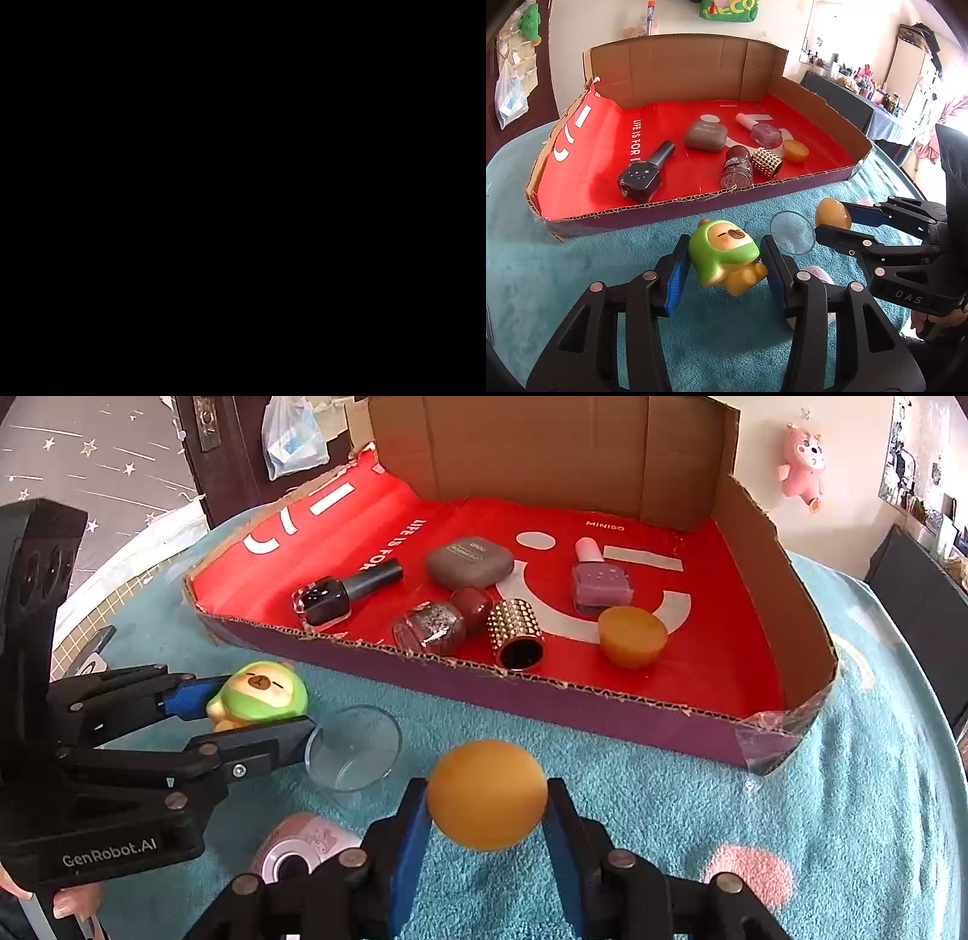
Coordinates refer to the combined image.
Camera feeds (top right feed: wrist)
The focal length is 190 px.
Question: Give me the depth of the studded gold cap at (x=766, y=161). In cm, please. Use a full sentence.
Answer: Measured from the camera, the studded gold cap at (x=766, y=161) is 19.1 centimeters away.

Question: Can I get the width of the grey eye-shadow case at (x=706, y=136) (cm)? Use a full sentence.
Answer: Edge to edge, the grey eye-shadow case at (x=706, y=136) spans 4.8 centimeters.

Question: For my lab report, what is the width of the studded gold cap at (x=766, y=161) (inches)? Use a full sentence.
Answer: A gripper closing on the studded gold cap at (x=766, y=161) needs an opening of about 1.3 inches.

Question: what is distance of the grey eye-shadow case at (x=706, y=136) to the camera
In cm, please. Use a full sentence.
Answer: Looking through the camera, the grey eye-shadow case at (x=706, y=136) is about 20.6 centimeters away.

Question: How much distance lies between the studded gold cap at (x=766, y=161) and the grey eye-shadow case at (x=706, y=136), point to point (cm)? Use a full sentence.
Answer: As the crow flies, the studded gold cap at (x=766, y=161) to the grey eye-shadow case at (x=706, y=136) is 7.3 centimeters.

